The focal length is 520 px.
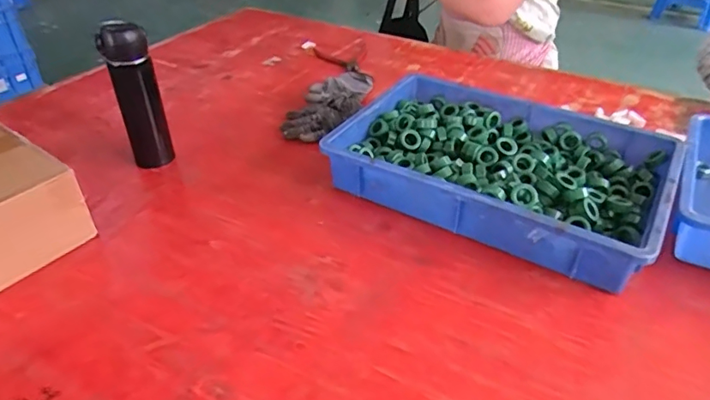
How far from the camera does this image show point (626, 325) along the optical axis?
1.840 ft

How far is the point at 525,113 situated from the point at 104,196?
2.153 feet

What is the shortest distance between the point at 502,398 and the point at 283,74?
80.0cm

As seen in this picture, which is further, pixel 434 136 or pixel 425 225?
pixel 434 136

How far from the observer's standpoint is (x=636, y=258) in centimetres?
54.8

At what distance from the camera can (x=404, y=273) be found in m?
0.619

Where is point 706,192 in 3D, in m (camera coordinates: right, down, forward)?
(0.515, -0.011, 0.758)

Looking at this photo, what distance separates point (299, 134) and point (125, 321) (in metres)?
0.416

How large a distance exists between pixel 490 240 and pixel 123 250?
0.469m

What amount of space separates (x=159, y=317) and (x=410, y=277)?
0.937ft

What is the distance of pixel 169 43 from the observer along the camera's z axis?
1186 mm

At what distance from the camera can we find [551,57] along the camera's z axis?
138.6 cm

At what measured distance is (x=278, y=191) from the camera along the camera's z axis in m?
0.758

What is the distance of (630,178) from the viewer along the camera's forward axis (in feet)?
2.330

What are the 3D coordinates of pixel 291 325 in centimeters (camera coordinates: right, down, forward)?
(-6.8, 13.6, 55.9)

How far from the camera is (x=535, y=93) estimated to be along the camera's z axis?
3.354 ft

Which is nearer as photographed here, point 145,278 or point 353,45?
point 145,278

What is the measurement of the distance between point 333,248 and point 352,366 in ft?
0.575

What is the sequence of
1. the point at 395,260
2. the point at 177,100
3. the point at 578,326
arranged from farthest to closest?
the point at 177,100 > the point at 395,260 > the point at 578,326

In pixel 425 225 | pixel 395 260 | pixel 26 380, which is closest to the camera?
pixel 26 380

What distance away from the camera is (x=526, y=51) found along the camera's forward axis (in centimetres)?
136.2

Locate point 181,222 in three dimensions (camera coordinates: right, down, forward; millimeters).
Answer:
(-233, 30, 694)

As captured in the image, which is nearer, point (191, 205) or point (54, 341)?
point (54, 341)
